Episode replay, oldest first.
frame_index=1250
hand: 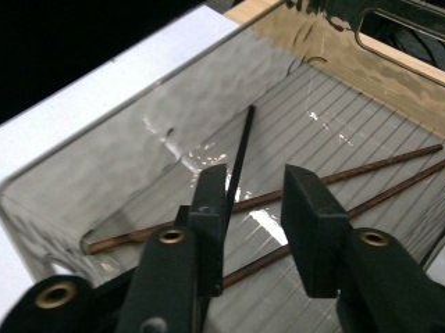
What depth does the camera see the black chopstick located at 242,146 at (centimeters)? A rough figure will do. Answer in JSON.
{"value_cm": 23}
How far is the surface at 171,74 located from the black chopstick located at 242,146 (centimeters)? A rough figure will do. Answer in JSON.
{"value_cm": 8}
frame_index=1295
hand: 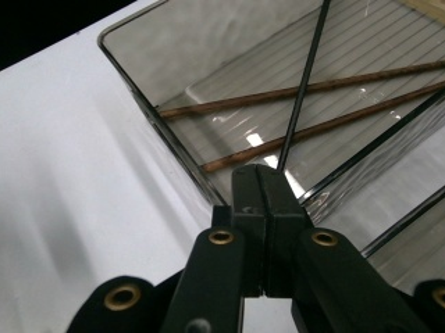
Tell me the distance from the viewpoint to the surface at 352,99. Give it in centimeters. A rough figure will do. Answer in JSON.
{"value_cm": 22}
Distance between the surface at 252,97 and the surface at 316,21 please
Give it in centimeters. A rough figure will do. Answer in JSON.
{"value_cm": 10}
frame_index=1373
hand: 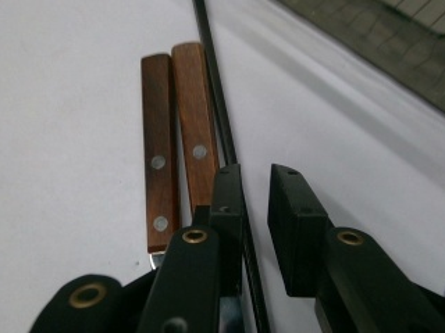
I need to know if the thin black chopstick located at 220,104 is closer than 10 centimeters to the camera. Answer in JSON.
{"value": false}
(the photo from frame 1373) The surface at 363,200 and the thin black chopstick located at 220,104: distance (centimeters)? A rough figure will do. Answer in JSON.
{"value_cm": 8}
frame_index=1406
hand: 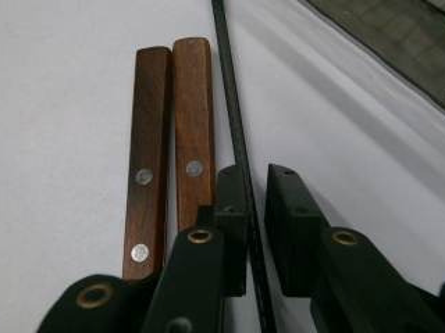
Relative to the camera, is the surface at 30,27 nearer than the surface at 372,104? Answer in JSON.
{"value": false}
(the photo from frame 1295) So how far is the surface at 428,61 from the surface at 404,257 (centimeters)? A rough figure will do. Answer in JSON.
{"value_cm": 16}
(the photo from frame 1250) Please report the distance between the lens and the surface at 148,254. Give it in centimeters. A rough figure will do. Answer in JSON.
{"value_cm": 6}
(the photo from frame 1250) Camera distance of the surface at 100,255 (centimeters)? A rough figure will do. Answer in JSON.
{"value_cm": 20}
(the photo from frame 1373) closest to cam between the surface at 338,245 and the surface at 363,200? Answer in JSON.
{"value": "surface at 338,245"}
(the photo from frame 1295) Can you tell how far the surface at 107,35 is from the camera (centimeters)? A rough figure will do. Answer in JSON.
{"value_cm": 18}
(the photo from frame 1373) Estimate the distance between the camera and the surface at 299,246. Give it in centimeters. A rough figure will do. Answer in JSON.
{"value_cm": 7}
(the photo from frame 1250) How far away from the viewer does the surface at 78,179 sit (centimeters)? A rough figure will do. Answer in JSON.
{"value_cm": 17}
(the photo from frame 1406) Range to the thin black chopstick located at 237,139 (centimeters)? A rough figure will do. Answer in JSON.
{"value_cm": 12}
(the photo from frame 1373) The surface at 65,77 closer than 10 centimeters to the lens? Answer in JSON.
{"value": false}
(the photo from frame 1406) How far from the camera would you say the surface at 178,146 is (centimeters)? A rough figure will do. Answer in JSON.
{"value_cm": 11}
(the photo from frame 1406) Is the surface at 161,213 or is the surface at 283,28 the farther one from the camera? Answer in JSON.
{"value": "surface at 283,28"}
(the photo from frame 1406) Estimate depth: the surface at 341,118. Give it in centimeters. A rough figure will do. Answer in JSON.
{"value_cm": 12}
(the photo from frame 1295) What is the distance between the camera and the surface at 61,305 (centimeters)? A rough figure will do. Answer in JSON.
{"value_cm": 18}
